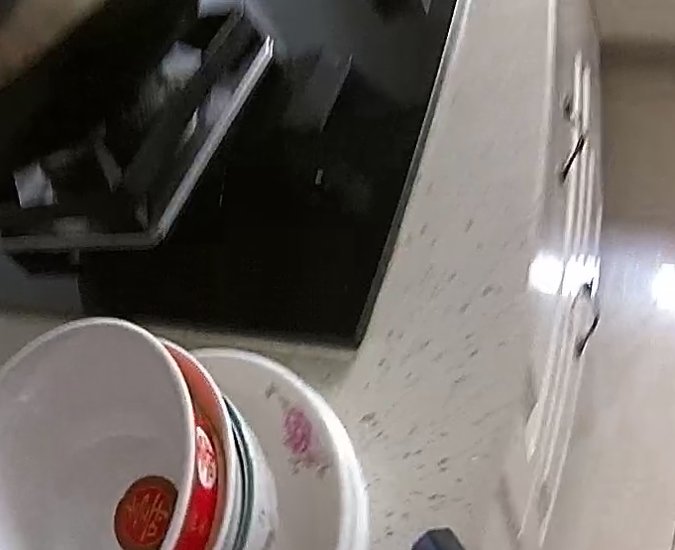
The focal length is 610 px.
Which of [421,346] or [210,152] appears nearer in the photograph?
[421,346]

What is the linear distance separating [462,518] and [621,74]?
5.280 feet

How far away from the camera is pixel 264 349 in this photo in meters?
0.281

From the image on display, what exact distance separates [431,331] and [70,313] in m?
0.216

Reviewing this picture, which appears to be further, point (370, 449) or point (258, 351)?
point (258, 351)

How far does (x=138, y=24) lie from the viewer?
1.006ft

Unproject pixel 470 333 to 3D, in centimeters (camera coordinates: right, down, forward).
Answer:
(5.4, 2.2, 24.5)

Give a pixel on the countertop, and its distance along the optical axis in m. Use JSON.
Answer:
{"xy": [435, 409], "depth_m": 0.229}

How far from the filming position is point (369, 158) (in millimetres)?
330

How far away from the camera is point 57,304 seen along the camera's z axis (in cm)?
34.9

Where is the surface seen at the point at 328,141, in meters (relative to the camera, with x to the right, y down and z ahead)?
(-0.003, -0.077, 0.349)

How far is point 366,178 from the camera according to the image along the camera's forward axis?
0.321 metres

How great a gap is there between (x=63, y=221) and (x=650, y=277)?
1102 millimetres

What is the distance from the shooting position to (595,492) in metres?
0.907

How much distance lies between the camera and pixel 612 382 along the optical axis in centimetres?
101.5

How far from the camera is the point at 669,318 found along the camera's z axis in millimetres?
1054

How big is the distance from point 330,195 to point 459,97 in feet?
0.326

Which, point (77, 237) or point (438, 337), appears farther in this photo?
point (77, 237)
